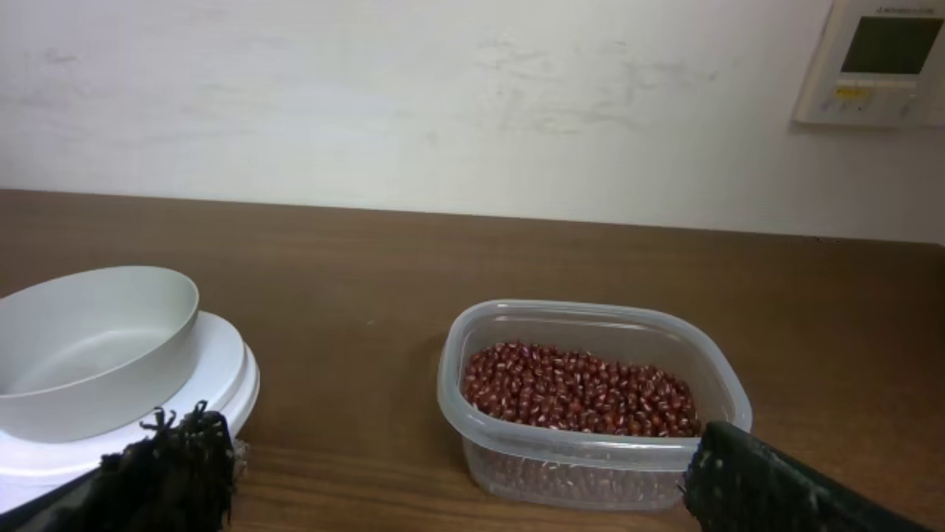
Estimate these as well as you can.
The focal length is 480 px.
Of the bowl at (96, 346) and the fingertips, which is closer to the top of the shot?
The bowl at (96, 346).

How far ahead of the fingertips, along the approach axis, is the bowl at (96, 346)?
0.187 m.

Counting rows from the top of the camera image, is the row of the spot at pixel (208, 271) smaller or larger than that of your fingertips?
Smaller.

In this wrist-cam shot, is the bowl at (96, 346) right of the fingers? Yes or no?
No.

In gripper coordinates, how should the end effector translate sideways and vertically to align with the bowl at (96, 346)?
Left: 0.245 m, down: 0.106 m.

